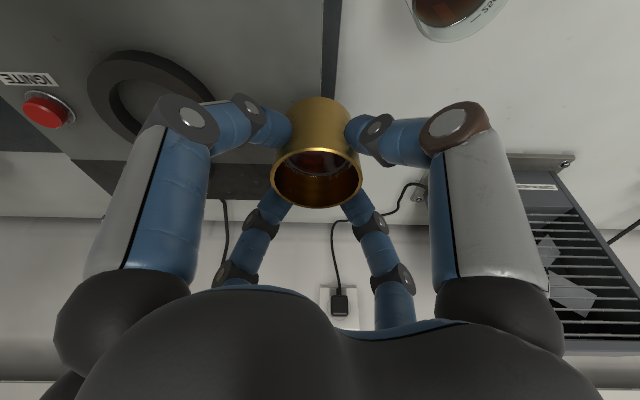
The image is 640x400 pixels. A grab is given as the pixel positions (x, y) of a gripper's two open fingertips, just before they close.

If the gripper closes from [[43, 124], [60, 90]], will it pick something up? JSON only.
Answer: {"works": true}

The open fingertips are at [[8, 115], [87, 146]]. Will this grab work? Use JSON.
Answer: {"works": false, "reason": "misses"}

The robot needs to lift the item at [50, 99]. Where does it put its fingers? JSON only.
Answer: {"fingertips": [[12, 82], [83, 127]]}

